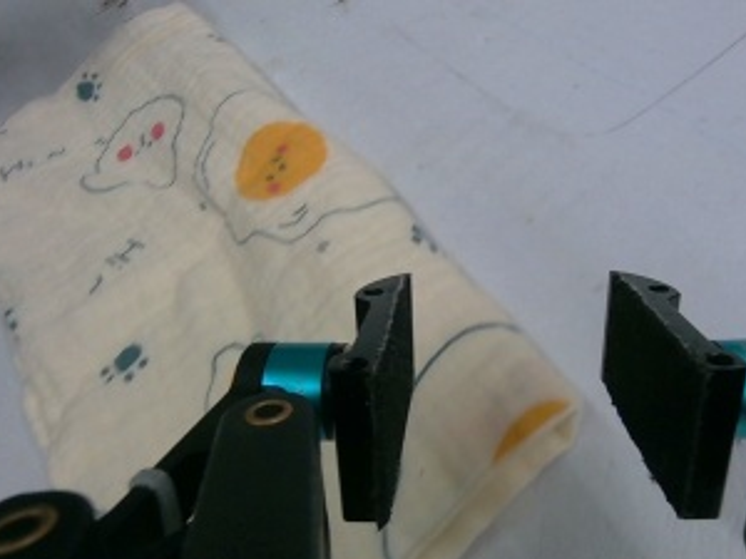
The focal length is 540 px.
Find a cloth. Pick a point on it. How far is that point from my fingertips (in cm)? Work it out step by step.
Where the fingertips would meet: pixel (496, 339), depth ≈ 11.2 cm
Cloth: pixel (177, 224), depth ≈ 21.2 cm
Ahead = object depth − fingertip depth = 21.2 − 11.2 = 10.0 cm
Right of the fingertips ≈ -11.8 cm
Down from the fingertips ≈ -3.8 cm
Distance = √(ahead² + right² + down²) = √(10.0² + (-11.8)² + (-3.8)²) = 15.9 cm
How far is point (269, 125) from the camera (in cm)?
19.3
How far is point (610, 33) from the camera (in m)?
0.218
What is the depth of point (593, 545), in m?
0.130
